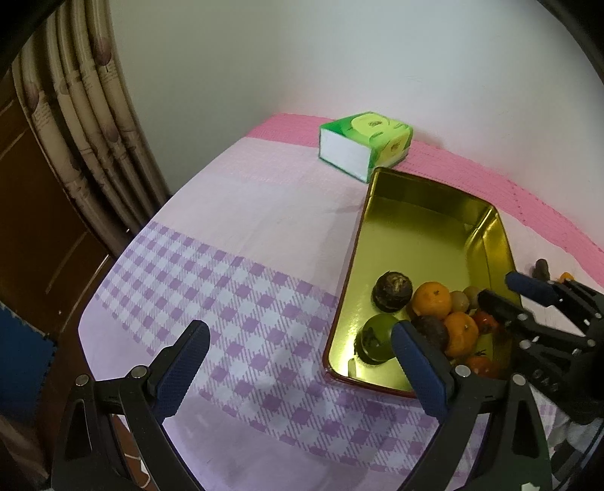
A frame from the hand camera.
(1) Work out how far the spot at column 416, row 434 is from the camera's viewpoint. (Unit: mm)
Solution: 132 mm
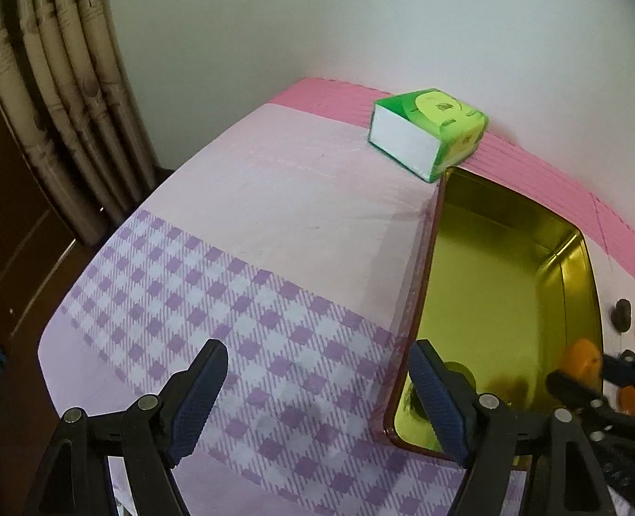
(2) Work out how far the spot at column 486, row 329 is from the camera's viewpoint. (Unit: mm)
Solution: 200 mm
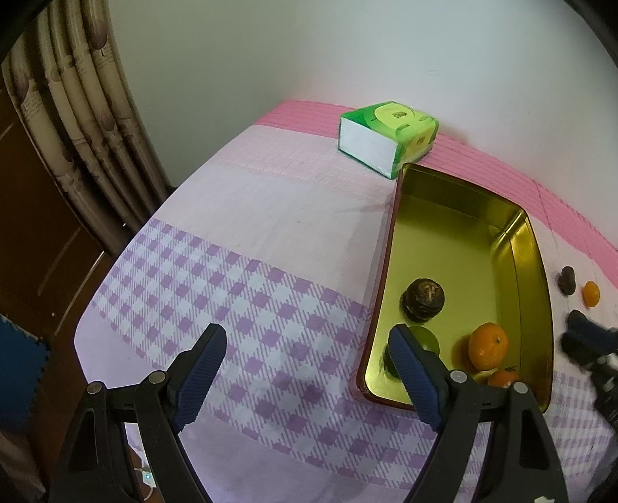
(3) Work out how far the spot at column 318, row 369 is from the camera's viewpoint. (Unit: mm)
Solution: 169 mm
